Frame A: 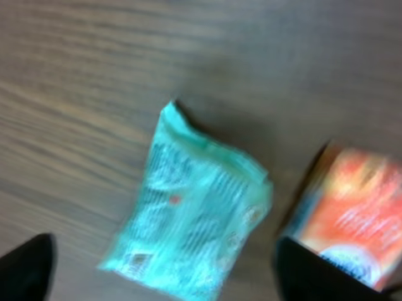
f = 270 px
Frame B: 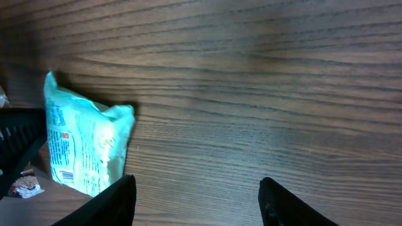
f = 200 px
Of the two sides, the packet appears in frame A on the right.
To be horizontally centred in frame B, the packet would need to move right.
